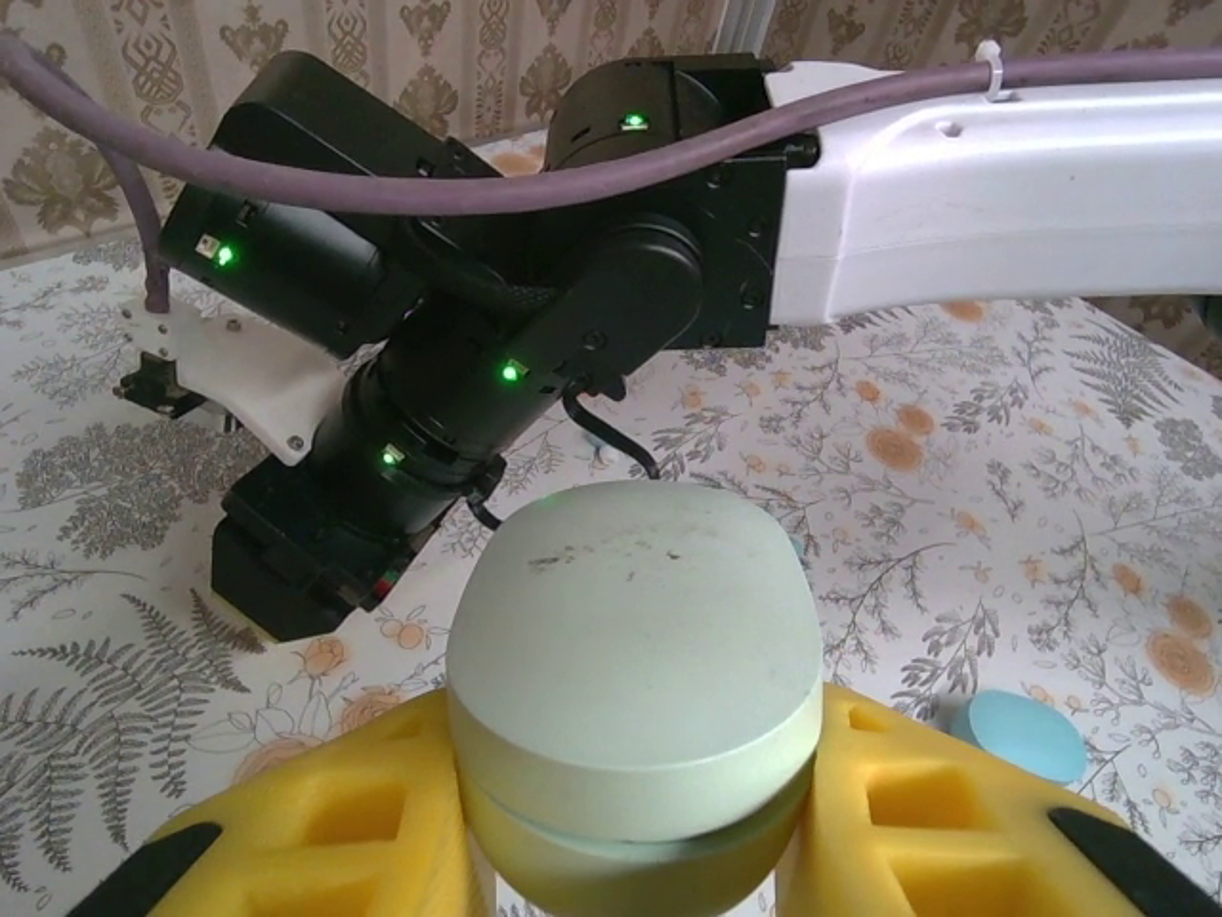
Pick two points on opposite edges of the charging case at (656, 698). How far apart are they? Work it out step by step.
Real span: about 3.5 cm
Endpoints: (449, 698), (821, 698)
Span in the image = 821 - 449 = 372 px
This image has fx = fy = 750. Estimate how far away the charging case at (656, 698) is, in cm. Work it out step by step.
Depth = focal length * real span / span in the image = 750 * 3.5 / 372 = 7.1 cm
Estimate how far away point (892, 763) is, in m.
0.075
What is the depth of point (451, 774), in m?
0.078
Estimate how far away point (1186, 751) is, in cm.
39.1
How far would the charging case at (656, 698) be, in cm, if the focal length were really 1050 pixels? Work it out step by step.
Depth = focal length * real span / span in the image = 1050 * 3.5 / 372 = 9.9 cm
